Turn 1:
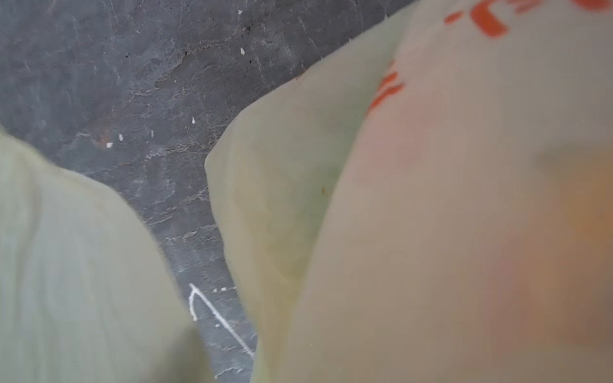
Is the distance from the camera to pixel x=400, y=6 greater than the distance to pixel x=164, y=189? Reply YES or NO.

NO.

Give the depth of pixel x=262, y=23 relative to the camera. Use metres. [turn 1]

0.201

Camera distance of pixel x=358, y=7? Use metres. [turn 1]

0.182

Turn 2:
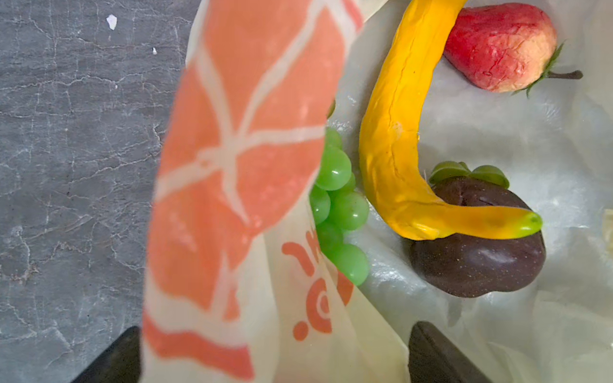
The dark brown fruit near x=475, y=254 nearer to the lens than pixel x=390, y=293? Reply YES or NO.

YES.

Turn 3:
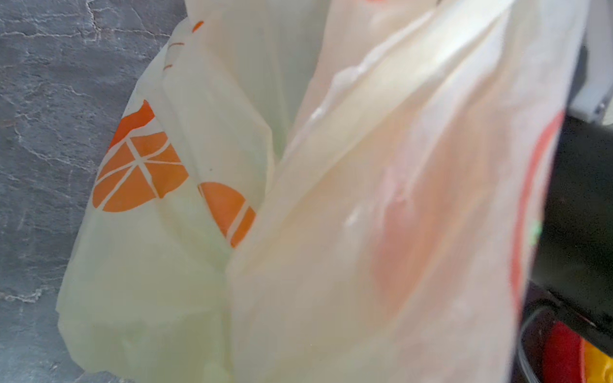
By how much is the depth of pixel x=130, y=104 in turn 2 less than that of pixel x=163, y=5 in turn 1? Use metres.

0.036

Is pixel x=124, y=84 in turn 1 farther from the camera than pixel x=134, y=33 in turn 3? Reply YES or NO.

YES.

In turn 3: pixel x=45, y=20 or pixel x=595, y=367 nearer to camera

pixel x=45, y=20

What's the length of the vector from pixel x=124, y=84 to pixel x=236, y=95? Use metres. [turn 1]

0.105

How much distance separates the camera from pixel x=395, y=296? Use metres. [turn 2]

0.199

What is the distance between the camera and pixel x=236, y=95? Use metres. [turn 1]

0.212

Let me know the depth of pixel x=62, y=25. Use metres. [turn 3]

0.144

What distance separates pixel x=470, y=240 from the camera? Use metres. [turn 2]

0.167

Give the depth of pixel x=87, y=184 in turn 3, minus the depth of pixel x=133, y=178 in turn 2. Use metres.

-0.036

